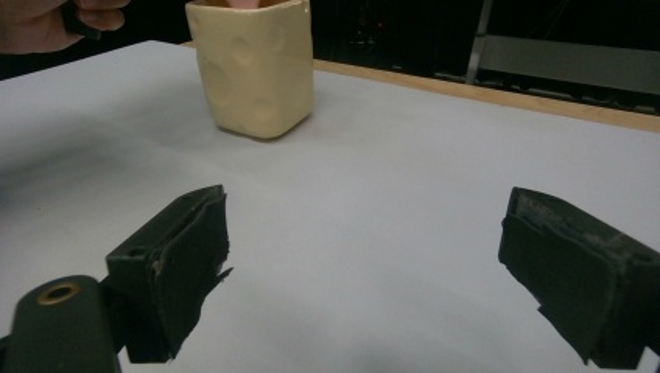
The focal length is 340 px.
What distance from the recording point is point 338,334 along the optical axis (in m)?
0.162

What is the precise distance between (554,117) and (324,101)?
23.7cm

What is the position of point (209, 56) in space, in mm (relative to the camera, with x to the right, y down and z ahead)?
(-98, -106, 275)

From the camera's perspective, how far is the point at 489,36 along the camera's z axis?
1504 mm

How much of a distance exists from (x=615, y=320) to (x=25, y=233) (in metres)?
0.299

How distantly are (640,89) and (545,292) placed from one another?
174.7 centimetres

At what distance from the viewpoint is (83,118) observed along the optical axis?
0.358 meters

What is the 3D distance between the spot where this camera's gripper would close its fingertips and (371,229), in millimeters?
109

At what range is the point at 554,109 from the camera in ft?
1.292

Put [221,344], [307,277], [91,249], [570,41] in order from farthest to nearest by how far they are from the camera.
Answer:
[570,41] > [91,249] > [307,277] > [221,344]

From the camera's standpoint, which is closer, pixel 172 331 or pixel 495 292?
pixel 172 331

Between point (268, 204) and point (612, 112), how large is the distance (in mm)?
404

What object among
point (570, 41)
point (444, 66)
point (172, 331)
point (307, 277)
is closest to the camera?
point (172, 331)

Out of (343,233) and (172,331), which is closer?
(172,331)

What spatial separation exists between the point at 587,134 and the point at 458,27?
4.795 ft

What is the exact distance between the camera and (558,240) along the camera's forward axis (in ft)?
0.233

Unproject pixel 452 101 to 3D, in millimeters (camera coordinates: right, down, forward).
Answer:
(136, -93, 373)

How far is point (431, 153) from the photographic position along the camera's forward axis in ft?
0.950

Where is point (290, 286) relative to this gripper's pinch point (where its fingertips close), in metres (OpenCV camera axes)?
(-0.030, 0.048, 0.072)

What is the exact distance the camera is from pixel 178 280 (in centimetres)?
6.8

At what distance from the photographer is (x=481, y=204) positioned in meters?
0.235

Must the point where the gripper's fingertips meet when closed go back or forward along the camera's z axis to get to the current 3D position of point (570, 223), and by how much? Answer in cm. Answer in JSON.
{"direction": "back", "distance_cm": 4.3}

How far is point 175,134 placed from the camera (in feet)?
1.064

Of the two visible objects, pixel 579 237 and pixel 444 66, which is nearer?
pixel 579 237

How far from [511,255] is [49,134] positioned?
1.351 ft

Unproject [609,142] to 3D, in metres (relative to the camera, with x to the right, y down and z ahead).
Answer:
(0.247, -0.039, 0.296)

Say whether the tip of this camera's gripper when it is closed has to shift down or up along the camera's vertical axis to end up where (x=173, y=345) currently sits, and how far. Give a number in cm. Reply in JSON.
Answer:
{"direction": "down", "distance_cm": 2.5}
